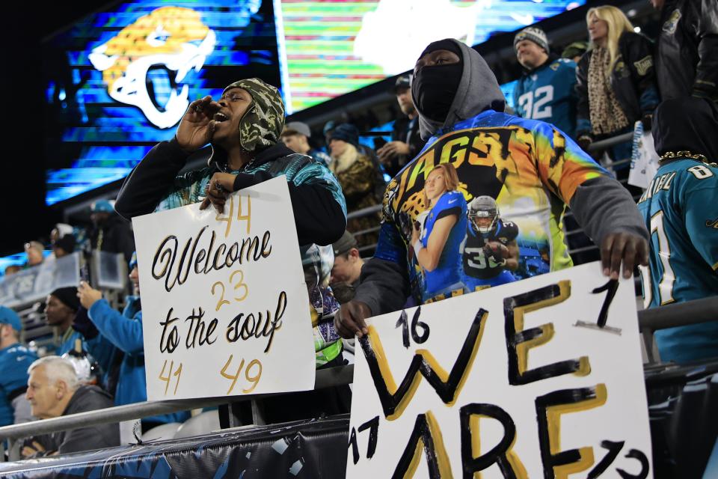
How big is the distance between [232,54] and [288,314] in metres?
11.4

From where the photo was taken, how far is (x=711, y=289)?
2975 millimetres

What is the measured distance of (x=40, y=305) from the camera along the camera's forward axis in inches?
365

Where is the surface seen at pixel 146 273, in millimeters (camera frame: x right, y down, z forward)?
(-652, 104, 2725)

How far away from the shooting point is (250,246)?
2479 mm

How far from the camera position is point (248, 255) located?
8.11 feet

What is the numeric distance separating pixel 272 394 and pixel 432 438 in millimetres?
628

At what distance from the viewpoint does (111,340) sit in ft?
15.4

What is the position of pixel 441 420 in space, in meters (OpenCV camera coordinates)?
(0.17, 0.37, 1.81)

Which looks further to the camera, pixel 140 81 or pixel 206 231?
pixel 140 81

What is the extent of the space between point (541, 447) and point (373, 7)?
9.29m

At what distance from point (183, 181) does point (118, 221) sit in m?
6.38

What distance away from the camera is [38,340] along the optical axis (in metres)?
10.6

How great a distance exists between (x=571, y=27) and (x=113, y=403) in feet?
17.4

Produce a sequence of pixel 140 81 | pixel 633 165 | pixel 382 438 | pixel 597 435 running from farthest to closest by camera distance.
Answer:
pixel 140 81 > pixel 633 165 > pixel 382 438 > pixel 597 435

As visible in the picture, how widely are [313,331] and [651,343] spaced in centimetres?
91

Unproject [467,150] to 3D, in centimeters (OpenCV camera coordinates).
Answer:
(26, -21, 211)

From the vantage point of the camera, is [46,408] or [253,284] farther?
[46,408]

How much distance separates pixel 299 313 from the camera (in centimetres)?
233

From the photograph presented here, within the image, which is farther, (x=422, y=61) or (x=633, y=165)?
(x=633, y=165)

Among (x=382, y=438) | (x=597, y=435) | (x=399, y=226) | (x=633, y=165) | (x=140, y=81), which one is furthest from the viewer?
(x=140, y=81)

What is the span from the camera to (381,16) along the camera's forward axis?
10.2 metres

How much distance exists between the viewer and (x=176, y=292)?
263 cm
